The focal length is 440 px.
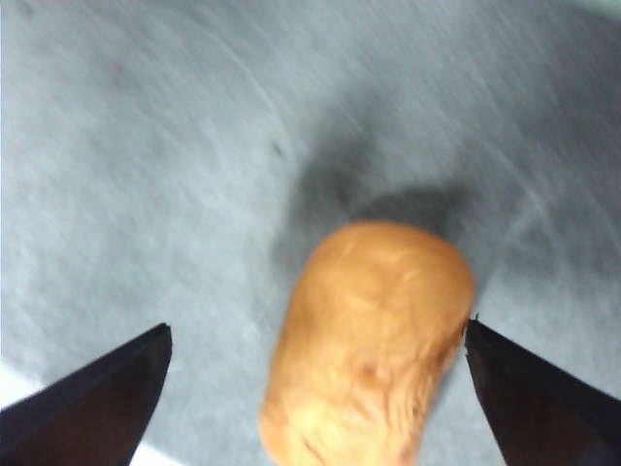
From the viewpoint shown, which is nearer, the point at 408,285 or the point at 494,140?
the point at 408,285

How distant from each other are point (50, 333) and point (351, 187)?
0.478 feet

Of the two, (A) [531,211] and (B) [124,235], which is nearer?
(A) [531,211]

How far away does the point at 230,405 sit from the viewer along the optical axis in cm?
17.5

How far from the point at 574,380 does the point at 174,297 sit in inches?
5.37

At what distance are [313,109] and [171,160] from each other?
0.056 m

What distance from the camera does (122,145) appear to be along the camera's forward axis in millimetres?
163

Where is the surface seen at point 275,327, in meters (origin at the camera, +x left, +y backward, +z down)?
(0.016, -0.164, 0.036)

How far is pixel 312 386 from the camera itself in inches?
4.59

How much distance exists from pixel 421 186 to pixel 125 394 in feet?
0.334

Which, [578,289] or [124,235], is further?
[124,235]

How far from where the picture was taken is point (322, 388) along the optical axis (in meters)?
0.115

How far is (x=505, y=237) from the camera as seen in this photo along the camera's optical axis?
0.456 ft

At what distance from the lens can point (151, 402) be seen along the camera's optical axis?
0.111 meters

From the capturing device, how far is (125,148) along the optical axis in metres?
0.163

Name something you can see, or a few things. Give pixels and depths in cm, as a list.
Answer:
- orange-brown potato (368,342): 10.9 cm

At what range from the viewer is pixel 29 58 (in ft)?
0.543

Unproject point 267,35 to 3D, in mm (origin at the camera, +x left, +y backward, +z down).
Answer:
(17, -143, -64)
